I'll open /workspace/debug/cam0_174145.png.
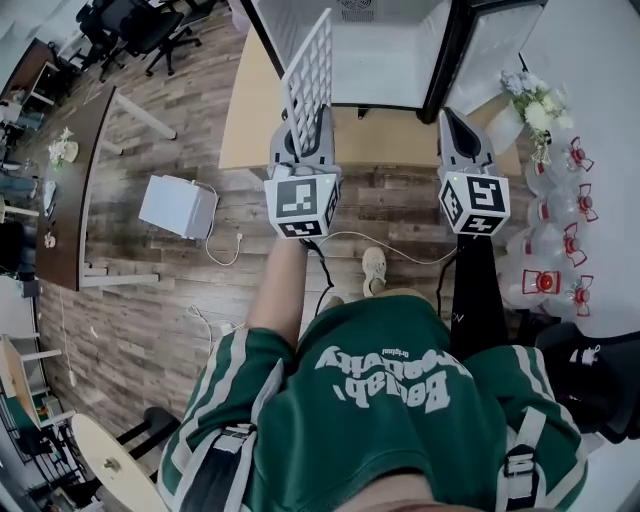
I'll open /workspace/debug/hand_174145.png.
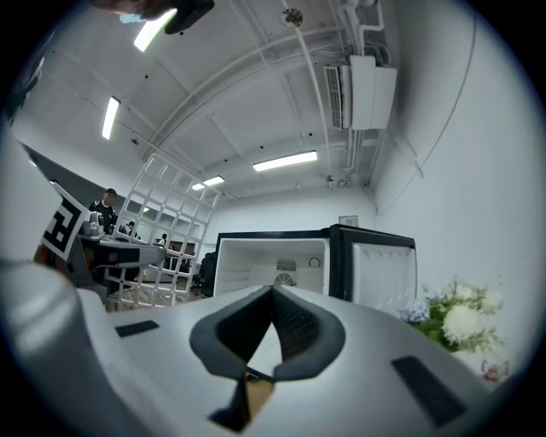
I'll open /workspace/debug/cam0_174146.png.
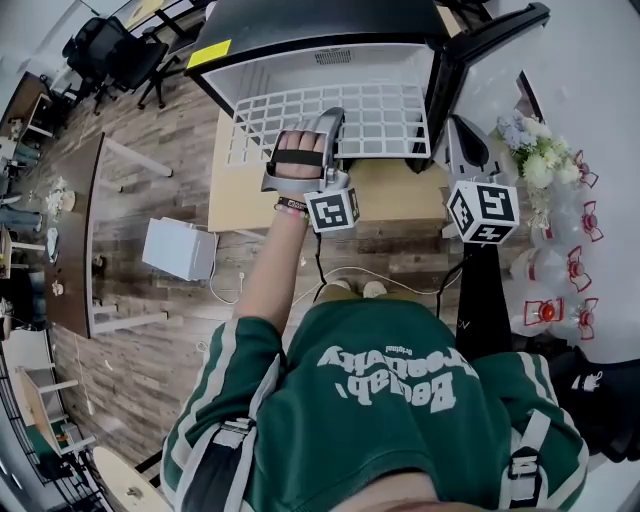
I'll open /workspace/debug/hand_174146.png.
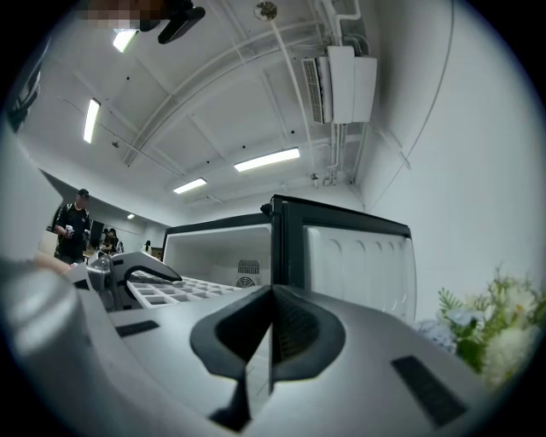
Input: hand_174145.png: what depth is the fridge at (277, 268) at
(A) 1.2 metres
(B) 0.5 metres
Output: B
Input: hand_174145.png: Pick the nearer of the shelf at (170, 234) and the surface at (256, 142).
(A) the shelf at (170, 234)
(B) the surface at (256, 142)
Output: A
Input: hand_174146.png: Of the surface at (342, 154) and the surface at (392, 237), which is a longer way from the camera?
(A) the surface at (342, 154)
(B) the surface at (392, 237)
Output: A
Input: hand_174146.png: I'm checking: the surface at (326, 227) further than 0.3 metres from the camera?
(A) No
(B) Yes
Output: A
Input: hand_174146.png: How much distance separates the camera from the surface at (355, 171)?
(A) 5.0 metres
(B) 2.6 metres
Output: B
